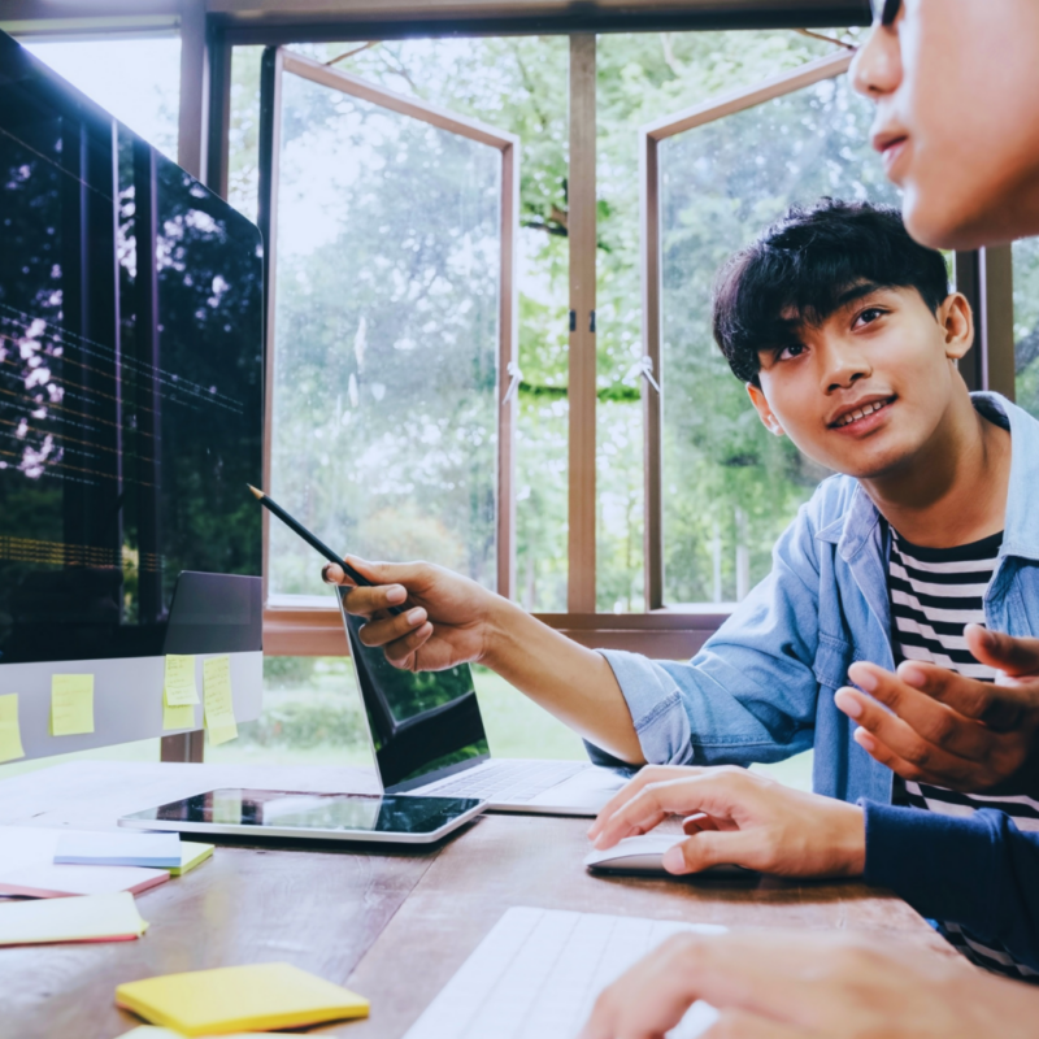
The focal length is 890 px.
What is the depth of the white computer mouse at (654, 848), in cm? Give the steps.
Edge pixels: (586, 867), (758, 873)
Physical span ≈ 13.5 cm
Apparent span = √((758 - 586)² + (873 - 867)²) = 172 px
Distance from the camera = focal length · physical span / apparent span = 890 · 13.5 / 172 = 69.9 cm
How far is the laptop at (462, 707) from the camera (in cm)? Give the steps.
Edge pixels: (349, 647), (632, 774)
Physical span ≈ 37.0 cm
Apparent span = √((632 - 349)² + (774 - 647)²) = 310 px
Distance from the camera = focal length · physical span / apparent span = 890 · 37.0 / 310 = 106.2 cm
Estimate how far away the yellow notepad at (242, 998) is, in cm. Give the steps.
Edge pixels: (123, 1008), (349, 990)
Physical span ≈ 11.0 cm
Apparent span = √((349 - 123)² + (1008 - 990)²) = 227 px
Distance from the camera = focal length · physical span / apparent span = 890 · 11.0 / 227 = 43.1 cm
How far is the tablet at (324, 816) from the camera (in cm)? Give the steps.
Edge pixels: (137, 811), (465, 823)
Physical span ≈ 31.2 cm
Apparent span = √((465 - 137)² + (823 - 811)²) = 328 px
Distance from the camera = focal length · physical span / apparent span = 890 · 31.2 / 328 = 84.7 cm
